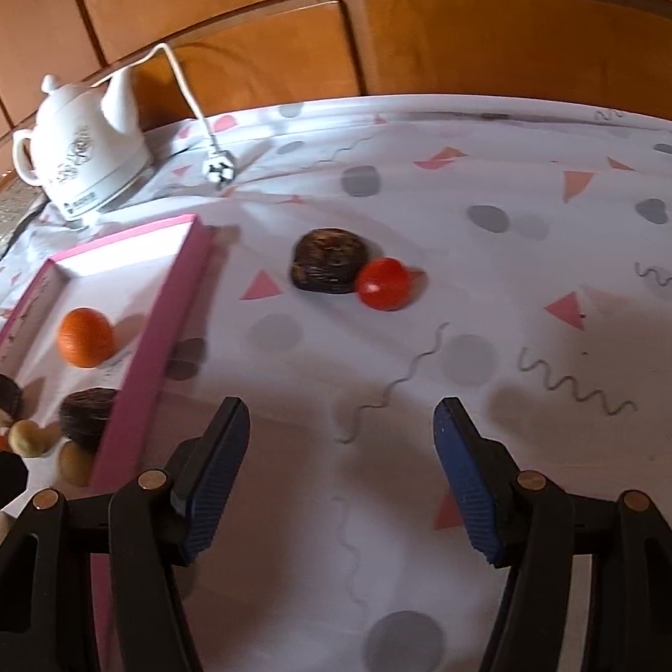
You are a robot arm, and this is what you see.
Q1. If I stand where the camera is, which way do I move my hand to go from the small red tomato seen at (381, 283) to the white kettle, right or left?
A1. left

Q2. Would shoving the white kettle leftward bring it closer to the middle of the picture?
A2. no

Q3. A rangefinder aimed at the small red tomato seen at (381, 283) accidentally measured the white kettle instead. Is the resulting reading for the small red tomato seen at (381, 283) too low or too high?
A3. too high

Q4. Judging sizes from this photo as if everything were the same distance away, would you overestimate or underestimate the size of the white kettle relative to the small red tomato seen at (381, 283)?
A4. underestimate

